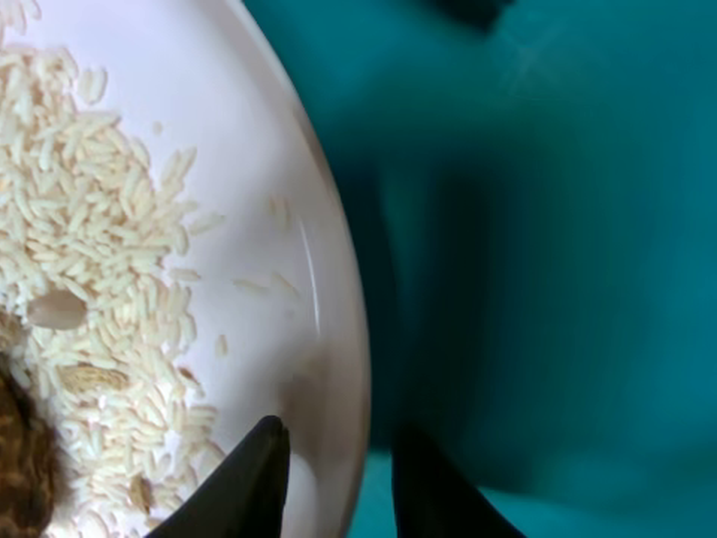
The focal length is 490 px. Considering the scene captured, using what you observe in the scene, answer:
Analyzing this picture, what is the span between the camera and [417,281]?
0.09 metres

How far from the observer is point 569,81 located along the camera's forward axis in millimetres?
80

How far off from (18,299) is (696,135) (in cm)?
12.1

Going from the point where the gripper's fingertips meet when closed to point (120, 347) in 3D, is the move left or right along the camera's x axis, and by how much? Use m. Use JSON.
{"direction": "left", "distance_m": 0.042}

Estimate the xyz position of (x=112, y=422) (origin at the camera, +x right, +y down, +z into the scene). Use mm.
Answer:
(-50, 31, 97)

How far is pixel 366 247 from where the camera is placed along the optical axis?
89mm

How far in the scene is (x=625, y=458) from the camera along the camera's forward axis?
90 mm

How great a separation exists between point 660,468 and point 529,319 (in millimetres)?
37

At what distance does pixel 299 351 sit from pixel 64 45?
6.6 centimetres

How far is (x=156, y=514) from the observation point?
10.2cm

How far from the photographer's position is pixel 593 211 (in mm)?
83

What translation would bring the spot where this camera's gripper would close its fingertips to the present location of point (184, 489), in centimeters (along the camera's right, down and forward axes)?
(-3.2, 1.2, 0.4)

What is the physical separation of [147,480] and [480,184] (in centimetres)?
9.0

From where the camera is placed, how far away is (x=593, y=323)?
0.09m

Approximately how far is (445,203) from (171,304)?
53 mm

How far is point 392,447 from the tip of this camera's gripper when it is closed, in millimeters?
11

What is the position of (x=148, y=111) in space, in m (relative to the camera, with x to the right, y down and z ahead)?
(-0.036, -0.027, 0.082)

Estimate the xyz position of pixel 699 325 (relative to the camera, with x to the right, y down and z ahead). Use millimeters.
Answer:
(58, 9, 83)

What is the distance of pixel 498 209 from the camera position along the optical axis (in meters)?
0.09

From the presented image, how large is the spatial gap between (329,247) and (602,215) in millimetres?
46

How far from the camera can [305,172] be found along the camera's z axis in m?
0.08
